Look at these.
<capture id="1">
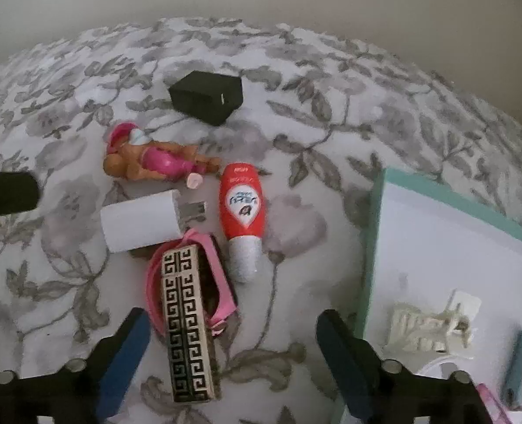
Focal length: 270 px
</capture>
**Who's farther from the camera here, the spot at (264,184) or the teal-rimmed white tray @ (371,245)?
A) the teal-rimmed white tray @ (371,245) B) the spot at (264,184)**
B) the spot at (264,184)

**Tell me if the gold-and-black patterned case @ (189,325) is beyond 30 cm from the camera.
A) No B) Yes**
A) No

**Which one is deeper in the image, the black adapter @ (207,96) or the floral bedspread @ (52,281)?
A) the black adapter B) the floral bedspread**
A) the black adapter

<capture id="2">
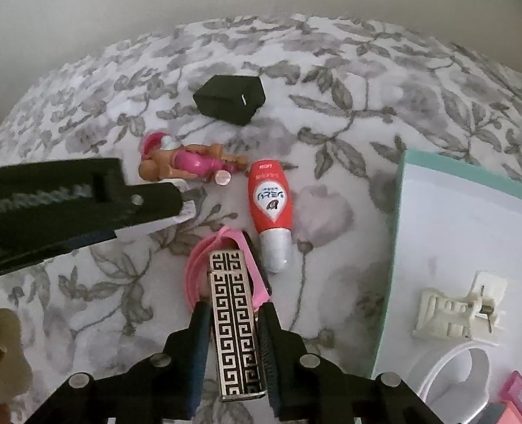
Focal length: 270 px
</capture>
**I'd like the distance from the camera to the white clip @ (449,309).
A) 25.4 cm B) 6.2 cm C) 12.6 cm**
C) 12.6 cm

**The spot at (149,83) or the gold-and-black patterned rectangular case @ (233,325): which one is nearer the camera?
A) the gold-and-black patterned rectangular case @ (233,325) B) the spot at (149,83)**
A) the gold-and-black patterned rectangular case @ (233,325)

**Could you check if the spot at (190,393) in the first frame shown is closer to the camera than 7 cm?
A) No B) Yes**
A) No

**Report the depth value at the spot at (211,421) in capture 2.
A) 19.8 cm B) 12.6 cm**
B) 12.6 cm

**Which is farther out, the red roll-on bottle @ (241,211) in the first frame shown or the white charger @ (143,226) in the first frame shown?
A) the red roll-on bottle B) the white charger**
A) the red roll-on bottle

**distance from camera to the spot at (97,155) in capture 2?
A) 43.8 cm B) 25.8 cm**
B) 25.8 cm

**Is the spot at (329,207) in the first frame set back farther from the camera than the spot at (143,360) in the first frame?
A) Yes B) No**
A) Yes

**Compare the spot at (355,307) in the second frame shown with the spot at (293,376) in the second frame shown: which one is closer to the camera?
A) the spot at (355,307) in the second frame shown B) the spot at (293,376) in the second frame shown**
B) the spot at (293,376) in the second frame shown

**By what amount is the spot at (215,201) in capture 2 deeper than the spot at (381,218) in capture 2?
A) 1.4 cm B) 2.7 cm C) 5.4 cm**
B) 2.7 cm

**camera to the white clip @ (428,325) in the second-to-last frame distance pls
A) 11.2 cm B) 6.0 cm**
A) 11.2 cm

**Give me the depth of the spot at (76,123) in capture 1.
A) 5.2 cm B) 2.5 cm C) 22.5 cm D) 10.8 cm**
C) 22.5 cm

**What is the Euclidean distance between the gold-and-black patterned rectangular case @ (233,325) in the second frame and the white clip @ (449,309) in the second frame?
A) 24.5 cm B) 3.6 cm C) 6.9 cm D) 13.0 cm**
D) 13.0 cm

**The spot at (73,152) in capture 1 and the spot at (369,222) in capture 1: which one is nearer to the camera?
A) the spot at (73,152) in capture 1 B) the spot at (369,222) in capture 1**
B) the spot at (369,222) in capture 1

